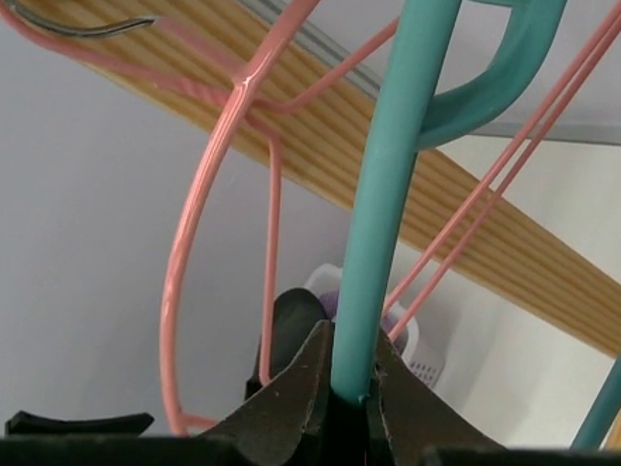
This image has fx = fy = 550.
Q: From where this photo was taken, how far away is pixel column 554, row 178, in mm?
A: 676 mm
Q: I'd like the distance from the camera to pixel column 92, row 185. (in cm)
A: 75.3 cm
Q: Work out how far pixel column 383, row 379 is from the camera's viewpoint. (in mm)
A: 99 mm
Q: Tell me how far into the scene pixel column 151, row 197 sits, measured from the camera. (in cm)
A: 79.1 cm
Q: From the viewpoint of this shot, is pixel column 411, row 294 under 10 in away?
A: nope
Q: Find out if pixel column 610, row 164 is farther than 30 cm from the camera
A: yep
